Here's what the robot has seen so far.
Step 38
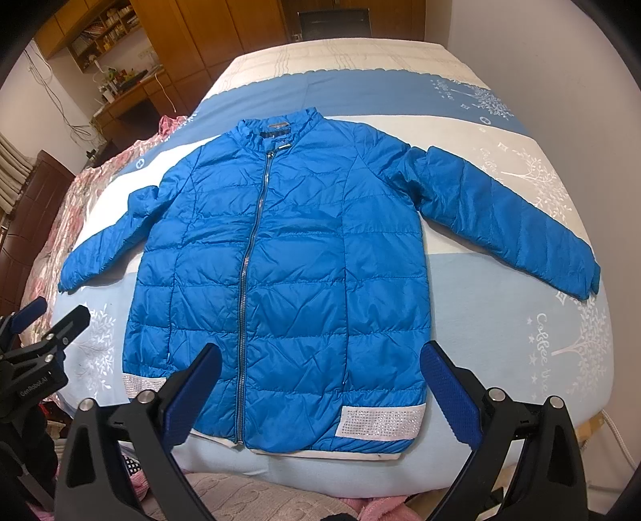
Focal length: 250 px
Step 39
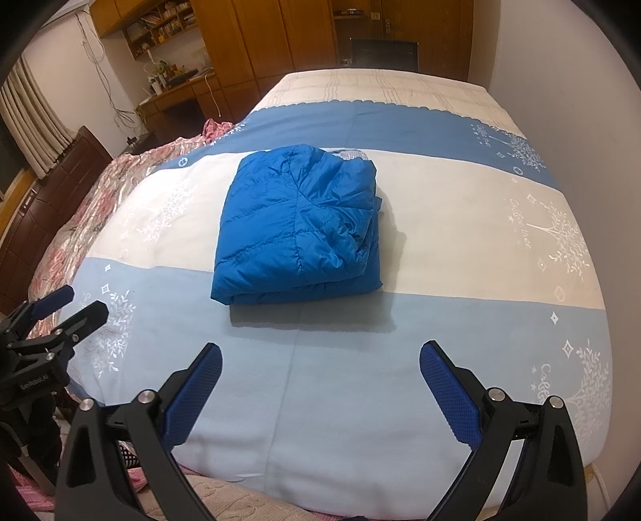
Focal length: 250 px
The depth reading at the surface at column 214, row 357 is 0.100 m.
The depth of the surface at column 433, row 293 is 0.307 m.
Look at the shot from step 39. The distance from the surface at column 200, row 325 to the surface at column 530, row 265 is 0.537 m.
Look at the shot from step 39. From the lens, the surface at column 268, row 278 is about 0.282 m away.
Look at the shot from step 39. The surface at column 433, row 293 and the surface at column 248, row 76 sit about 2.286 m from each other.
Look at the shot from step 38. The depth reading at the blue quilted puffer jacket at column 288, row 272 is 0.301 m.
